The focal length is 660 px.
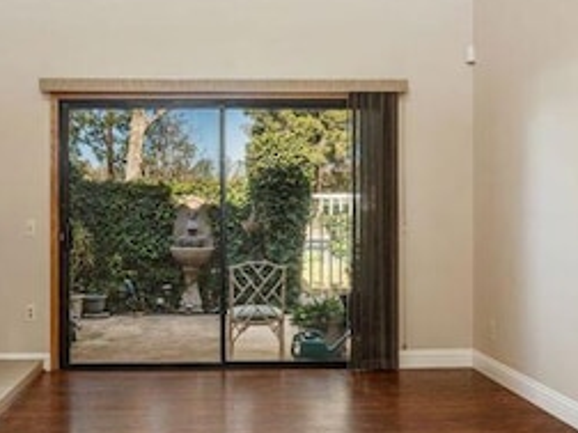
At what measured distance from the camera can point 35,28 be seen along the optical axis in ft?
16.0

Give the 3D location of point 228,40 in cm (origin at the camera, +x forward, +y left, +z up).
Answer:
(501, 48, 135)

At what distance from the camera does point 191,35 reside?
4.98 m

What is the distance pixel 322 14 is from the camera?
5.10 meters

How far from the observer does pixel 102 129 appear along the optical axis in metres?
5.03

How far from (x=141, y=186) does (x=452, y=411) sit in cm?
274

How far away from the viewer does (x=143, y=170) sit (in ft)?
16.6

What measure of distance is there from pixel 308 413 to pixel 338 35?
283cm

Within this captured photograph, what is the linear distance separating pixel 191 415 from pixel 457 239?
2.54m

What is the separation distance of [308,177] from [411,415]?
6.59 ft

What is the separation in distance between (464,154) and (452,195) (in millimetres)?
331

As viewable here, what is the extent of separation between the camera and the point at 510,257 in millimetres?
4603

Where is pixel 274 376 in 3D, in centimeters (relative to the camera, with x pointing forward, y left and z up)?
(488, 13, -119)

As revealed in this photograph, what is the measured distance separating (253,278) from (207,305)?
0.42 meters

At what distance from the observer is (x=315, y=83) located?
505 cm

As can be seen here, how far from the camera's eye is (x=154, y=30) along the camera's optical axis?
16.2ft

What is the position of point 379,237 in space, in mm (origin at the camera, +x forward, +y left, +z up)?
(5058, -662, -154)

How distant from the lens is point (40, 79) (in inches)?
191
